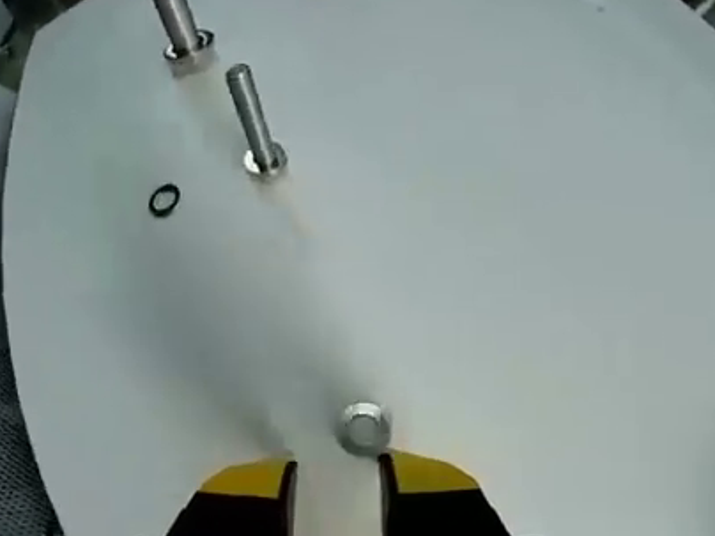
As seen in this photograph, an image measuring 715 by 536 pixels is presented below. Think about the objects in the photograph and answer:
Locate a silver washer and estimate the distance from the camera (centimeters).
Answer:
(363, 428), 12.7 centimeters

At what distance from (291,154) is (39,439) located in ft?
0.628

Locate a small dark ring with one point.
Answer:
(163, 199)

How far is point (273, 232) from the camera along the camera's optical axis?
160 millimetres

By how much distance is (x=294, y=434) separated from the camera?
4.93 inches

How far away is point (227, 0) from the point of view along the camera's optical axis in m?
0.269

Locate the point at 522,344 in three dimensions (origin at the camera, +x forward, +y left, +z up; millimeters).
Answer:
(139, -68, -30)

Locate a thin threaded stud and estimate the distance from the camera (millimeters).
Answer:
(252, 121), 138 millimeters

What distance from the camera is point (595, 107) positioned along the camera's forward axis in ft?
0.671

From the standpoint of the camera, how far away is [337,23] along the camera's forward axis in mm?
236

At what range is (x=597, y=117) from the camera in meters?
0.199

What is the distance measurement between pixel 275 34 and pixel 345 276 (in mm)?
201

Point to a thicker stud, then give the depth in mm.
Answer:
[176, 22], 176 mm

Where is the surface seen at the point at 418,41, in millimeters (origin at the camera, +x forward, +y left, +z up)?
(225, -46, 158)

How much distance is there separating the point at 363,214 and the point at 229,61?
15.9cm

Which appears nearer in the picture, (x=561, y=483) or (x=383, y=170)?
(x=561, y=483)

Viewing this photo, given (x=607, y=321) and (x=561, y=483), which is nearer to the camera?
(x=561, y=483)

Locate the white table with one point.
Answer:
(561, 168)

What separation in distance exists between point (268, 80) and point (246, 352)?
0.165 meters

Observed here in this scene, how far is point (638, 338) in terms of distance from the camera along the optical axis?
0.139m

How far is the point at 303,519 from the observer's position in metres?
0.112
